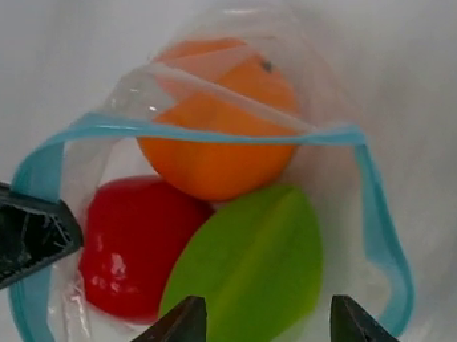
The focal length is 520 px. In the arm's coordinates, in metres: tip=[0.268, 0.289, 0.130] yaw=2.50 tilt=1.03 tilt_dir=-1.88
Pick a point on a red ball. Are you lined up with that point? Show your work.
Red ball: pixel (132, 247)
Spot straight below the gripper: (381, 293)
Offset right in the picture: about -0.099 m
Offset up in the picture: about 0.021 m
Picture right, in the arm's axes = (cos(yaw), sin(yaw)) = (cos(2.50), sin(2.50)) = (-0.801, 0.598)
Picture up, in the arm's axes = (-sin(yaw), cos(yaw)) = (-0.598, -0.801)
Move = offset right * picture right + offset up * picture up = -0.099 * (-0.801, 0.598) + 0.021 * (-0.598, -0.801) = (0.067, -0.076) m
Goal = tip + move = (0.268, 0.289) + (0.067, -0.076) = (0.335, 0.213) m
Distance to move = sqrt(0.067^2 + (-0.076)^2) = 0.101 m
Lined up (within 0.02 m)? 0.101 >= 0.02, so no
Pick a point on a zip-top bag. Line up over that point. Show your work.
Zip-top bag: pixel (384, 260)
Spot straight below the gripper: (381, 293)
Offset right in the picture: about 0.002 m
Offset up in the picture: about 0.015 m
Picture right, in the arm's axes = (cos(yaw), sin(yaw)) = (cos(2.50), sin(2.50)) = (-0.801, 0.598)
Picture up, in the arm's axes = (-sin(yaw), cos(yaw)) = (-0.598, -0.801)
Move = offset right * picture right + offset up * picture up = 0.002 * (-0.801, 0.598) + 0.015 * (-0.598, -0.801) = (-0.011, -0.011) m
Goal = tip + move = (0.268, 0.289) + (-0.011, -0.011) = (0.257, 0.278) m
Distance to move = sqrt((-0.011)^2 + (-0.011)^2) = 0.016 m
Lined up before the move (within 0.02 m)? 0.016 < 0.02, so yes
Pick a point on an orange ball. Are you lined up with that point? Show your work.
Orange ball: pixel (217, 125)
Spot straight below the gripper: (381, 293)
Offset right in the picture: about -0.046 m
Offset up in the picture: about 0.069 m
Picture right, in the arm's axes = (cos(yaw), sin(yaw)) = (cos(2.50), sin(2.50)) = (-0.801, 0.598)
Picture up, in the arm's axes = (-sin(yaw), cos(yaw)) = (-0.598, -0.801)
Move = offset right * picture right + offset up * picture up = -0.046 * (-0.801, 0.598) + 0.069 * (-0.598, -0.801) = (-0.004, -0.083) m
Goal = tip + move = (0.268, 0.289) + (-0.004, -0.083) = (0.264, 0.206) m
Distance to move = sqrt((-0.004)^2 + (-0.083)^2) = 0.083 m
Lined up (within 0.02 m)? 0.083 >= 0.02, so no
